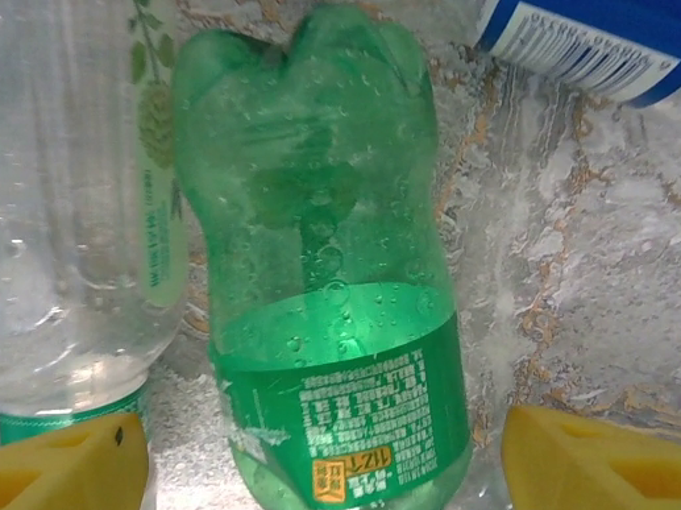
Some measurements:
The distance from the camera to the green bottle at column 324, row 319 is 4 inches.
The distance from the camera to the spot at pixel column 520, row 440 is 3 inches.
The distance from the camera to the spot at pixel column 194, row 436 is 7 inches.
The distance from the camera to the spot at pixel column 491, row 175 is 6 inches.
The distance from the camera to the spot at pixel column 7, row 398 is 5 inches.
